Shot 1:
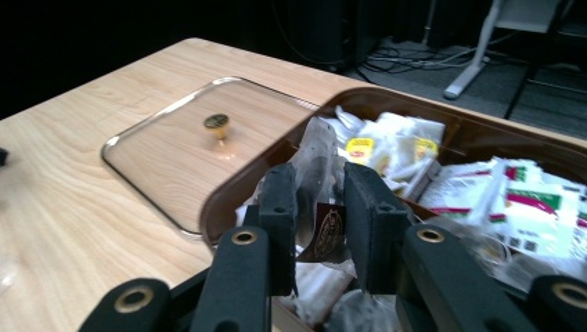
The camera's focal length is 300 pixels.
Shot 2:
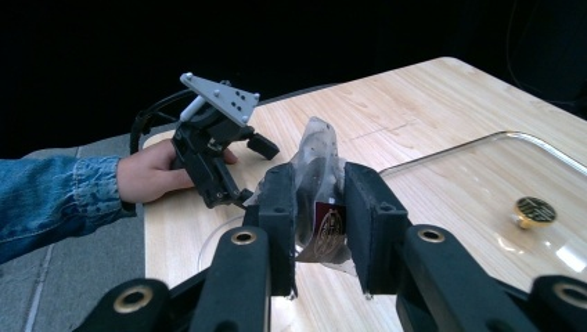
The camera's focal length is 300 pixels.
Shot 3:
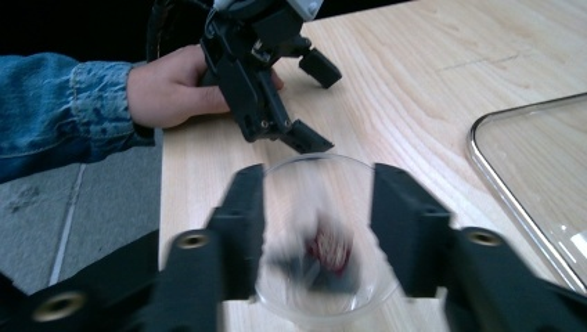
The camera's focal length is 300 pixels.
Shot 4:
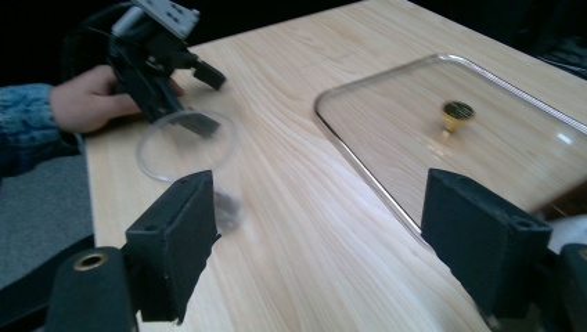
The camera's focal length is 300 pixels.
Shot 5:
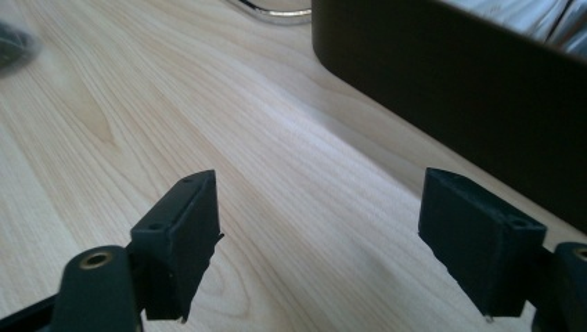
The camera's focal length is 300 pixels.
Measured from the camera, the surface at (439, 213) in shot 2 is thirty-three centimetres away.
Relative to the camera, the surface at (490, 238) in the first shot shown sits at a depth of twenty-one centimetres.
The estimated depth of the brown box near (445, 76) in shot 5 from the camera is twelve centimetres.
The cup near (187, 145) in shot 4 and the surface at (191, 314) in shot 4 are eighteen centimetres apart.
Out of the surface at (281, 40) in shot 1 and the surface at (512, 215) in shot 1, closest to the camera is the surface at (512, 215) in shot 1.
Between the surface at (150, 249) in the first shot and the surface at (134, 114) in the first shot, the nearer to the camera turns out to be the surface at (150, 249) in the first shot.
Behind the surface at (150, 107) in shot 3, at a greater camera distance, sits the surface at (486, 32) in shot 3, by ten centimetres.
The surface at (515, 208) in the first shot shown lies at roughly twenty-four centimetres from the camera.
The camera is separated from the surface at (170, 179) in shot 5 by fifteen centimetres.
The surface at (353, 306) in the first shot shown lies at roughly eighteen centimetres from the camera.
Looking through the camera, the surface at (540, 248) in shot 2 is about twenty-nine centimetres away.
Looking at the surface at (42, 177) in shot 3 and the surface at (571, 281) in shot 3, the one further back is the surface at (42, 177) in shot 3.
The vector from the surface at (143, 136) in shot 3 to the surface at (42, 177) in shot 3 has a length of one hundred thirteen centimetres.
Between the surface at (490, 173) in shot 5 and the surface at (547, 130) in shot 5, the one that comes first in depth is the surface at (547, 130) in shot 5.
